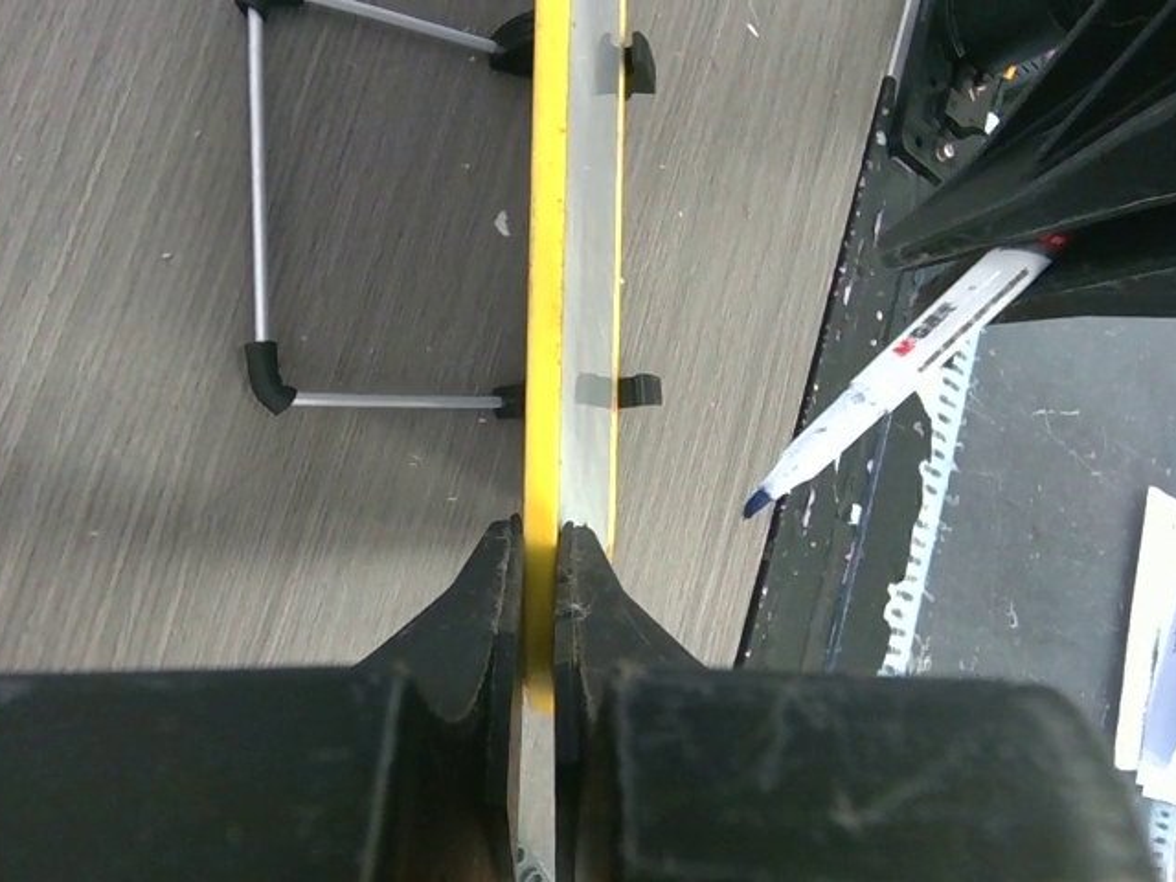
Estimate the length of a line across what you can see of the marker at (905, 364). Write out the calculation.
Real size ~ 8.2 cm
Edge pixels: (745, 517), (1033, 244)
Size in the image = sqrt((1033 - 745)**2 + (517 - 244)**2) = 397 px
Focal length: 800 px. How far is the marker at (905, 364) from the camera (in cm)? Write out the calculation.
Depth = focal length * real size / size in the image = 800 * 8.2 / 397 = 16.5 cm
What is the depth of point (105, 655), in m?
0.262
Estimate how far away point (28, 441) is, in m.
0.251
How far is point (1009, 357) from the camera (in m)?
0.514
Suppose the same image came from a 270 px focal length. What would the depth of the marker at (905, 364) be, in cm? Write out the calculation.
Depth = focal length * real size / size in the image = 270 * 8.2 / 397 = 5.6 cm
